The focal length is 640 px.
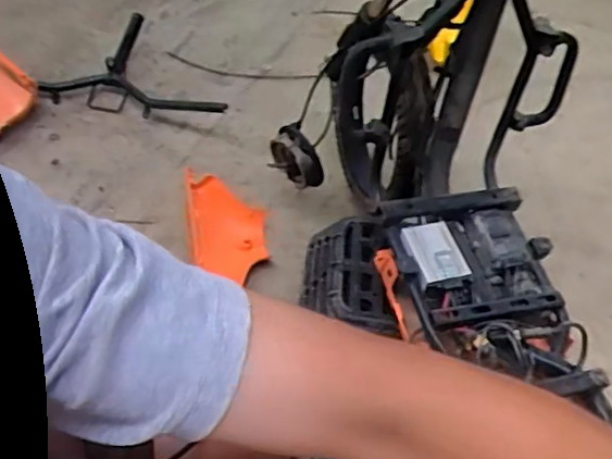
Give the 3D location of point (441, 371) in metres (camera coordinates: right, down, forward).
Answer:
(0.062, 0.064, 0.288)

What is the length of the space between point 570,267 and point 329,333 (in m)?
1.068

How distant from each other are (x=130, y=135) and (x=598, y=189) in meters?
1.026

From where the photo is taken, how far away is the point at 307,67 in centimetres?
140.2

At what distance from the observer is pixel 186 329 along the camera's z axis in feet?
0.862

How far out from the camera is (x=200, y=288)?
27.9 cm

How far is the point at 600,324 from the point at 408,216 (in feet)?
1.806

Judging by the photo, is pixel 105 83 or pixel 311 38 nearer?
pixel 105 83

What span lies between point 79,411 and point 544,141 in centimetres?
142.0

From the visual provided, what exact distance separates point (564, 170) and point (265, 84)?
2.309 ft

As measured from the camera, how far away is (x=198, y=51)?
1426mm

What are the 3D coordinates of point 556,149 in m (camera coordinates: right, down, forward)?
(0.581, -0.186, 1.479)

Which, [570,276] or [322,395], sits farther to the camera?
[570,276]

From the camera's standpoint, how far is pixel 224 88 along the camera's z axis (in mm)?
1412

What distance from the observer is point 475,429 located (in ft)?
0.917

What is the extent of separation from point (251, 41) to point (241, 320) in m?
1.252

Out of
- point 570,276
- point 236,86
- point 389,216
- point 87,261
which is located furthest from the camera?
point 236,86

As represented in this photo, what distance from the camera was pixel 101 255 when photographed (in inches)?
10.36

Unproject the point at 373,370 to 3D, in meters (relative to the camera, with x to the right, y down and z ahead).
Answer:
(0.031, 0.064, 0.289)

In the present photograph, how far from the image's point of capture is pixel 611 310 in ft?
4.022

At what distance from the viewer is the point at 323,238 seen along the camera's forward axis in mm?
984

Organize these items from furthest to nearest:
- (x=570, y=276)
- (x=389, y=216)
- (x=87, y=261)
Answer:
1. (x=570, y=276)
2. (x=389, y=216)
3. (x=87, y=261)

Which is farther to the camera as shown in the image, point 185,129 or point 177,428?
point 185,129
